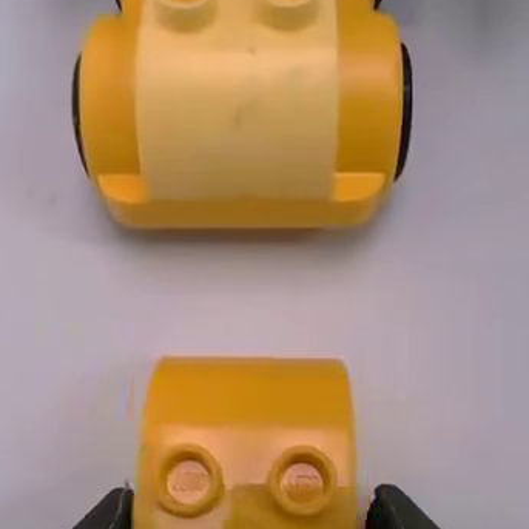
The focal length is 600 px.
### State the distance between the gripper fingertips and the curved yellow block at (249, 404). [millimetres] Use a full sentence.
Distance from the claw tips to the curved yellow block at (249, 404) is estimated at 21 mm.

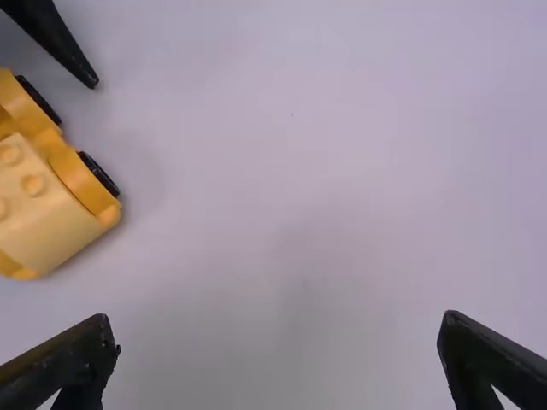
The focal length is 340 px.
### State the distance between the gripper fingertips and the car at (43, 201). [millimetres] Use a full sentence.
Distance from the claw tips to the car at (43, 201) is estimated at 107 mm.

